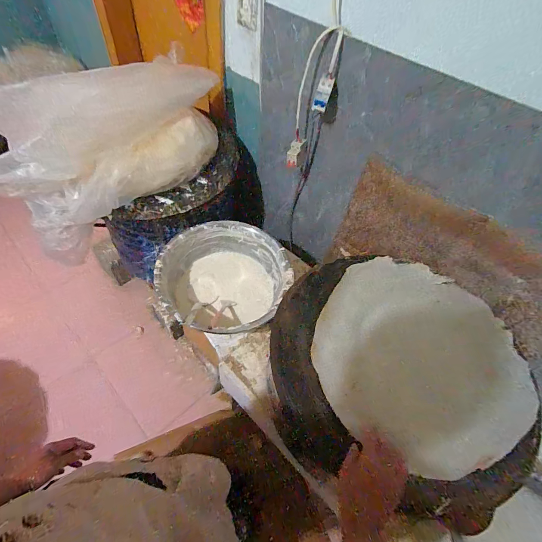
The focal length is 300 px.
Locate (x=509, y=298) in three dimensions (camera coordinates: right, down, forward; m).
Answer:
(0.592, 0.074, 0.786)

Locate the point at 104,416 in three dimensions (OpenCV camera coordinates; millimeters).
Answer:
(-714, 627, 1168)

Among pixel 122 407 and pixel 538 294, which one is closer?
pixel 538 294

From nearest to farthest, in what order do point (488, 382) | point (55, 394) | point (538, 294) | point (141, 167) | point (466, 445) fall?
point (466, 445)
point (488, 382)
point (538, 294)
point (141, 167)
point (55, 394)

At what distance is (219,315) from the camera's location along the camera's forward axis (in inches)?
33.40

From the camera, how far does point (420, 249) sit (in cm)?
90.1

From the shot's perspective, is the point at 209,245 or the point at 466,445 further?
the point at 209,245

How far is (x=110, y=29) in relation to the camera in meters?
1.335

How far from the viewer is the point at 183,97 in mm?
978

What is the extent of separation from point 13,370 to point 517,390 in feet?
5.540

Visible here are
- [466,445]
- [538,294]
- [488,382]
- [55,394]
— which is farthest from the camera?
[55,394]

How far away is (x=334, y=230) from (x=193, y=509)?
892 mm

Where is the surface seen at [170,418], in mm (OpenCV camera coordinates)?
(-420, 616, 1157)

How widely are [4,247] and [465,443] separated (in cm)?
207.9

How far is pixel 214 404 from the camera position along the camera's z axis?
3.821 feet

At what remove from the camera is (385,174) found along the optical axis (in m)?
0.921

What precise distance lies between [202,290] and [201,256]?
0.133m

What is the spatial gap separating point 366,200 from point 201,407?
3.280 feet

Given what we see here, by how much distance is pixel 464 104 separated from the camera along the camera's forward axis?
720 mm

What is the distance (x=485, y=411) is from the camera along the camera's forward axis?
572 millimetres

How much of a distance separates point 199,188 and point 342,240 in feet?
1.676

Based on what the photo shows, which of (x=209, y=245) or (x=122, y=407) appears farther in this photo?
(x=122, y=407)

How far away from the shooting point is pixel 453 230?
0.853 metres
